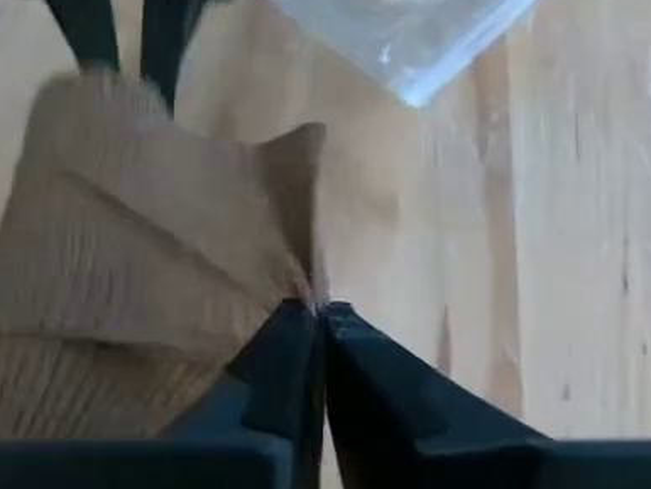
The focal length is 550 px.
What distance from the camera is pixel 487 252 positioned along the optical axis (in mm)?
205

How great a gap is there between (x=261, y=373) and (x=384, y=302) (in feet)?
0.405

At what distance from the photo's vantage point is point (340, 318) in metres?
0.098

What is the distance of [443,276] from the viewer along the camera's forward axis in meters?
0.199

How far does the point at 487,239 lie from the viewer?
0.679 ft

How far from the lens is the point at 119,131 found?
13.0 centimetres

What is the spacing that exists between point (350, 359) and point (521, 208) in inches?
5.98

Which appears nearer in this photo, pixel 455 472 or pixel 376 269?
pixel 455 472

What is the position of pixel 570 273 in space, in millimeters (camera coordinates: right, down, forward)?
(85, 10, 203)

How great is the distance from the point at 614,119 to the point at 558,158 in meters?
0.033

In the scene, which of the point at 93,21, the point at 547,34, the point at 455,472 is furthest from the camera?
the point at 547,34

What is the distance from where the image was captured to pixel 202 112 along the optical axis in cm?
22.7

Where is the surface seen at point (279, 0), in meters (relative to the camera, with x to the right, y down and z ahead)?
(-0.023, -0.117, 0.259)

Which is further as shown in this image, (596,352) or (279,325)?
(596,352)

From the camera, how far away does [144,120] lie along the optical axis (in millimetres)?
133

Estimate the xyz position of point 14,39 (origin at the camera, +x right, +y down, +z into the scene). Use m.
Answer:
(-0.148, -0.098, 0.242)

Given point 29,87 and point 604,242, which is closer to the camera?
point 604,242

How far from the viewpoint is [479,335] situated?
0.190 m

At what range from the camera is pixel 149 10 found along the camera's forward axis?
0.439 feet

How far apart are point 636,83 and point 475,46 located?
68 mm

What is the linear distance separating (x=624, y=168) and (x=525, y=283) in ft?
0.223

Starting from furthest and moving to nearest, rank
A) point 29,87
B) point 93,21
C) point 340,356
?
1. point 29,87
2. point 93,21
3. point 340,356

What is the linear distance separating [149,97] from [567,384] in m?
0.155
